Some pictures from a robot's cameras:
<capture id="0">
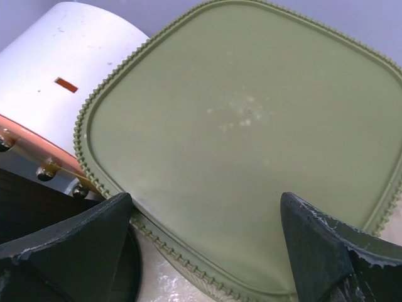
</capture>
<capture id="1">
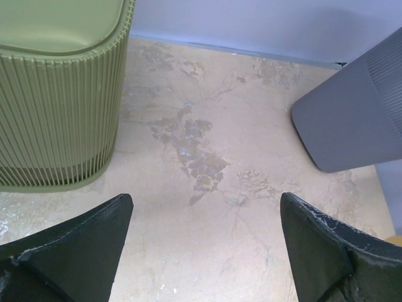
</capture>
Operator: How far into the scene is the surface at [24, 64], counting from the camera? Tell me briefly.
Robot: The surface at [24, 64] sits 6.4 inches from the camera.
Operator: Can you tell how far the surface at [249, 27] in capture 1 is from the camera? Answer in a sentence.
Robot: Measured from the camera, the surface at [249, 27] in capture 1 is 23.5 inches away.
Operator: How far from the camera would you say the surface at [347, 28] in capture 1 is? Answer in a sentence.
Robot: The photo places the surface at [347, 28] in capture 1 at a depth of 25.9 inches.
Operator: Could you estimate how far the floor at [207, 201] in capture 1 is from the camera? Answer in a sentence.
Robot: Measured from the camera, the floor at [207, 201] in capture 1 is 19.9 inches away.
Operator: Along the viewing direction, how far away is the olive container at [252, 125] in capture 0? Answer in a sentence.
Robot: The olive container at [252, 125] in capture 0 sits 6.8 inches from the camera.
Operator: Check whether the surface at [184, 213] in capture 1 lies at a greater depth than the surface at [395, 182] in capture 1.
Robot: no
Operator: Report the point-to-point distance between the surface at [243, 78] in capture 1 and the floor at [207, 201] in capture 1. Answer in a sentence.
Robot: Between the surface at [243, 78] in capture 1 and the floor at [207, 201] in capture 1, the distance is 12.0 inches.
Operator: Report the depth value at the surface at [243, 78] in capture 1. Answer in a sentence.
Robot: The surface at [243, 78] in capture 1 is at a depth of 24.9 inches.
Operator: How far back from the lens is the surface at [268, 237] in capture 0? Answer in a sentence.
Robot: The surface at [268, 237] in capture 0 lies at roughly 5.6 inches from the camera.
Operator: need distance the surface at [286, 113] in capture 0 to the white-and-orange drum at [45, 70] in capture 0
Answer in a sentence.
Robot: A straight line from the surface at [286, 113] in capture 0 to the white-and-orange drum at [45, 70] in capture 0 would be 9.3 inches long.
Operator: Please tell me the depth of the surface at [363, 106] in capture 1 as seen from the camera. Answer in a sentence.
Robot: Along the camera's viewing axis, the surface at [363, 106] in capture 1 is 18.9 inches out.
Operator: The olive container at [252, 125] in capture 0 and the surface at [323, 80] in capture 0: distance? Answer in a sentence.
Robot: Between the olive container at [252, 125] in capture 0 and the surface at [323, 80] in capture 0, the distance is 2.6 inches.
